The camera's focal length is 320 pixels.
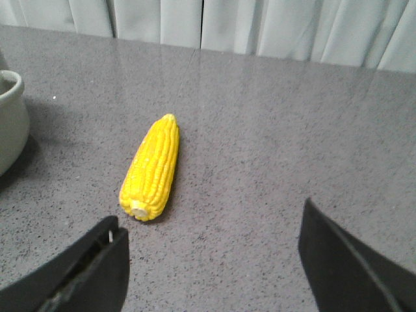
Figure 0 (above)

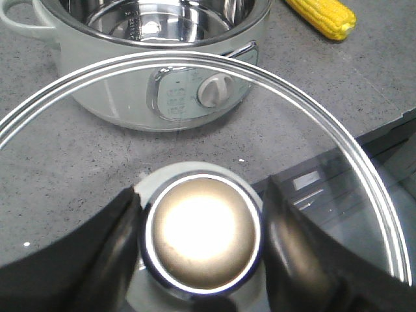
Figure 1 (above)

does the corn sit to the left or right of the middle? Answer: right
